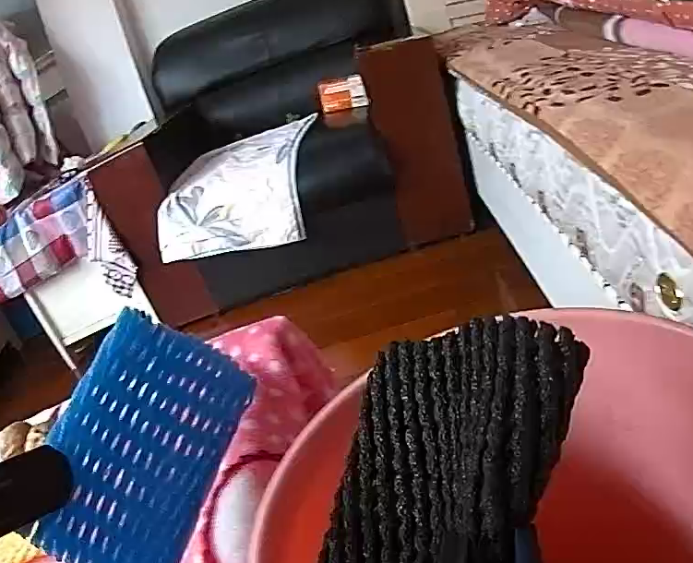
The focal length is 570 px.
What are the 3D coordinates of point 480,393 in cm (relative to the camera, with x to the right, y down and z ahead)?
(3.3, 2.8, 13.8)

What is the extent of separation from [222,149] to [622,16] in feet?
3.59

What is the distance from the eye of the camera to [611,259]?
58.6 centimetres

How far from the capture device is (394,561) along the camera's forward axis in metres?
0.13

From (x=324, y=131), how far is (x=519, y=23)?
587 mm

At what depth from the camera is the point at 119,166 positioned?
1351 millimetres

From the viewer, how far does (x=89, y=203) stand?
1.39 m

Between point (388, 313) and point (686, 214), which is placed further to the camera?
point (388, 313)

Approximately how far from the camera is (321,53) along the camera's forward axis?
1.70 metres

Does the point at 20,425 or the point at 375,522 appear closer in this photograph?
the point at 375,522

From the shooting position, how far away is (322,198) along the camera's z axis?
136.9 cm

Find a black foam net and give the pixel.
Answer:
(458, 474)

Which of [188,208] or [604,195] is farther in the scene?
[188,208]

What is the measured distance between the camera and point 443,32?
1643mm

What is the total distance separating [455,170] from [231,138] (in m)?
0.74

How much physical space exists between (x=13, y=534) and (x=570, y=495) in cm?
35.3

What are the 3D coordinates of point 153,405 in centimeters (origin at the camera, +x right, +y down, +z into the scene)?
(-6.4, 3.6, 17.4)

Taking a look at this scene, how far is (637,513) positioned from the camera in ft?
0.88
